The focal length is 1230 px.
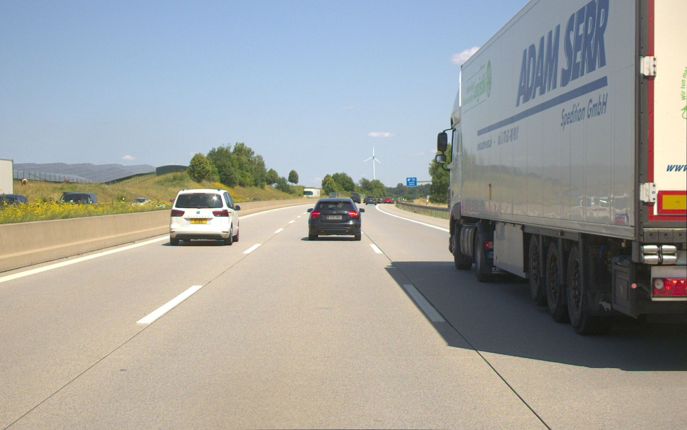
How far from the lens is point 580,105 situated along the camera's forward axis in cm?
1302

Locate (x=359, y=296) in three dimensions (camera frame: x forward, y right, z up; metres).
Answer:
(18.32, 0.27, -1.27)

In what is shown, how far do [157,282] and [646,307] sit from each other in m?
11.2

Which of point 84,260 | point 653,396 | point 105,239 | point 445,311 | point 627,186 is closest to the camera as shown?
point 653,396

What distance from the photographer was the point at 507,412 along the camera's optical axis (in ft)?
28.2

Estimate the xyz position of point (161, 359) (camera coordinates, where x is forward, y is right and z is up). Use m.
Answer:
(11.33, -1.66, -1.36)

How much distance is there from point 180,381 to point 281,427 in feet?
7.08

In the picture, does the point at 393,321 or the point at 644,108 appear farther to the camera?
the point at 393,321

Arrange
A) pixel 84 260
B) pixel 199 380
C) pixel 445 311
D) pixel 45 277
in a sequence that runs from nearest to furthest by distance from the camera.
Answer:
pixel 199 380 → pixel 445 311 → pixel 45 277 → pixel 84 260

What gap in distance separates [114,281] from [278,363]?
414 inches

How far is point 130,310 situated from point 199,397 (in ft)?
22.7

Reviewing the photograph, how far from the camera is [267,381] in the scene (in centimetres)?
995

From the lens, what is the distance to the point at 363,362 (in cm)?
1111

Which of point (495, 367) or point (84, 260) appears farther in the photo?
point (84, 260)

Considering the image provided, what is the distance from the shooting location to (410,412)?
28.2 feet

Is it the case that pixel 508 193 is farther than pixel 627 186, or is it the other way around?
pixel 508 193

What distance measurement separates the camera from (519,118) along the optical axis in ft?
57.1

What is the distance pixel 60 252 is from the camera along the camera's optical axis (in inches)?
1107

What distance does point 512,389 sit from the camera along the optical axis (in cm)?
965

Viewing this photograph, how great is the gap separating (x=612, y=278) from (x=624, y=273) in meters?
0.59

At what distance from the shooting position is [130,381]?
32.5ft

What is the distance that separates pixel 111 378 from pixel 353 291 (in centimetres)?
917

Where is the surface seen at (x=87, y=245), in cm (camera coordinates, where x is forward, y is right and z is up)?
(3102, -642, -86)
